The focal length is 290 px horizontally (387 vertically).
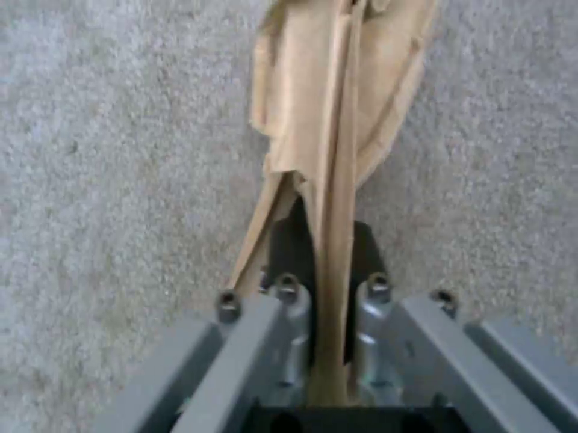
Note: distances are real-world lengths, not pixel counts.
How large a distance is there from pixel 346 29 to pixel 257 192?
6.8 centimetres

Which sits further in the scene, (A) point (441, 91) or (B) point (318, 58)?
(A) point (441, 91)

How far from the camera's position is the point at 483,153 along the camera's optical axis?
0.150m

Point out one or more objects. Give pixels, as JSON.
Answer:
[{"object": "crumpled brown paper", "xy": [338, 120]}]

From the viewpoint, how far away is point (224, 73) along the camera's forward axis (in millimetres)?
149

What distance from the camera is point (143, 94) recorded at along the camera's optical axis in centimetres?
14.7

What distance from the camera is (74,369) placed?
13.8 centimetres

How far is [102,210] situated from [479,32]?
205mm

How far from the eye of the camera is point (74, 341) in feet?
0.455

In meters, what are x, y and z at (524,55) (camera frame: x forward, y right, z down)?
(0.154, 0.123, -0.064)

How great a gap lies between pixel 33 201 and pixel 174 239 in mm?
70

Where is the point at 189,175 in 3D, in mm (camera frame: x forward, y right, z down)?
(146, -50, -16)

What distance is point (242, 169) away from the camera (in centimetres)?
14.7

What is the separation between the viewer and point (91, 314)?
0.140 meters

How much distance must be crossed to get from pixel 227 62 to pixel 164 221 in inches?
2.67

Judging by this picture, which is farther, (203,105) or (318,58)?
(203,105)

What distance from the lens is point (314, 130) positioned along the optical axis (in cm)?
11.7
